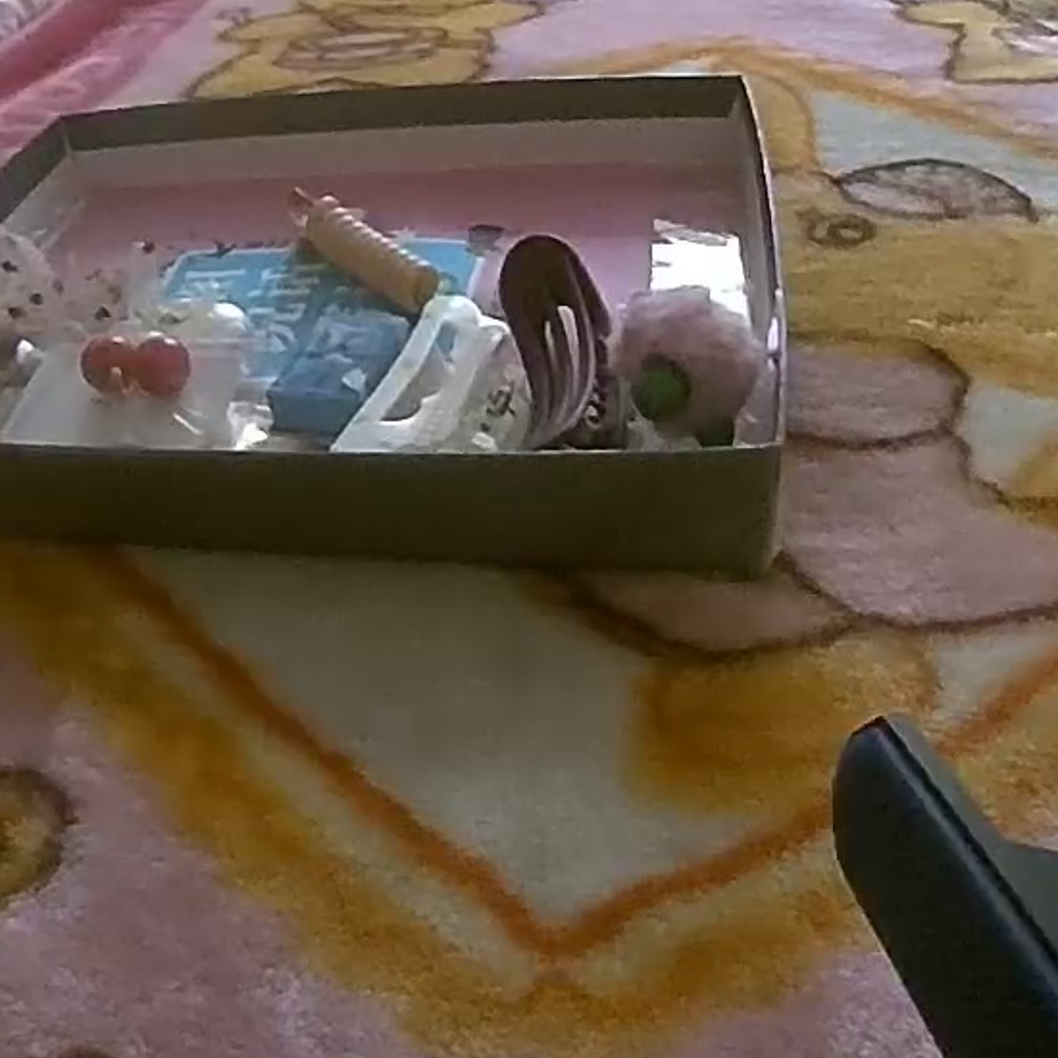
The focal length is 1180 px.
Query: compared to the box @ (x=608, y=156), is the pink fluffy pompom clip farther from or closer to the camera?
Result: closer
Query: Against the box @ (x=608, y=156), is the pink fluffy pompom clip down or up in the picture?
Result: down
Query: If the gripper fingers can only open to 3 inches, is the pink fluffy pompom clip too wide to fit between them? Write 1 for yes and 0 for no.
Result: 0
